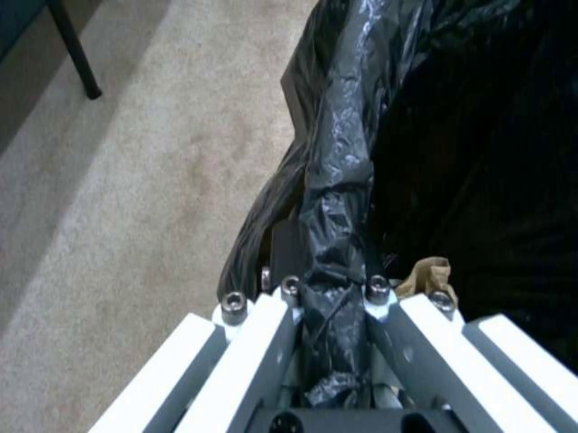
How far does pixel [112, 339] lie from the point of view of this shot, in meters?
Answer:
Pixel [112, 339] sits 0.452 meters from the camera.
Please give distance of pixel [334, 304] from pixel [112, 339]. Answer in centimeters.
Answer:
Straight-line distance, pixel [334, 304] to pixel [112, 339]: 47.9 centimeters.
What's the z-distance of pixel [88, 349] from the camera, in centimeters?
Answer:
The camera sees pixel [88, 349] at a depth of 44.1 centimeters.
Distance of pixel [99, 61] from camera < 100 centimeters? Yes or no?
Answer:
Yes
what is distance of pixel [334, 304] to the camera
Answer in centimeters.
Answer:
Pixel [334, 304] is at a depth of 8.8 centimeters.
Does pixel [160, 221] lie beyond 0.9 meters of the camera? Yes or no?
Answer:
No
